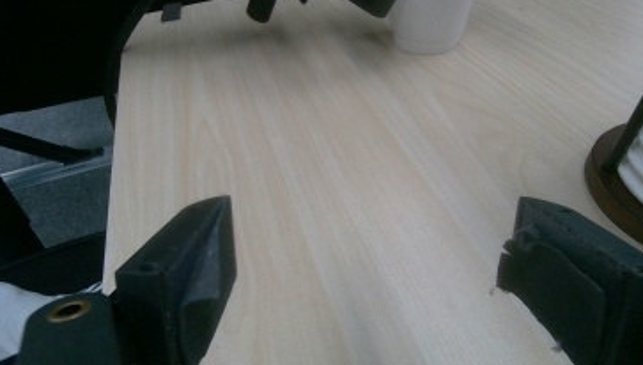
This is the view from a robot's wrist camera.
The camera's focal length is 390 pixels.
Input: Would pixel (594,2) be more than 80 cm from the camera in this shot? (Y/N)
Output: N
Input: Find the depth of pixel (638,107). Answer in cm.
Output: 17.9 cm
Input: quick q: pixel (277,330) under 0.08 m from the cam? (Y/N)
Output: N
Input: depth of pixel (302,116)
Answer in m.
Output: 0.290 m
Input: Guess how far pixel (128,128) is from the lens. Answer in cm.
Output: 30.0 cm
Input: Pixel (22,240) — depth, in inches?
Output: 18.2 in
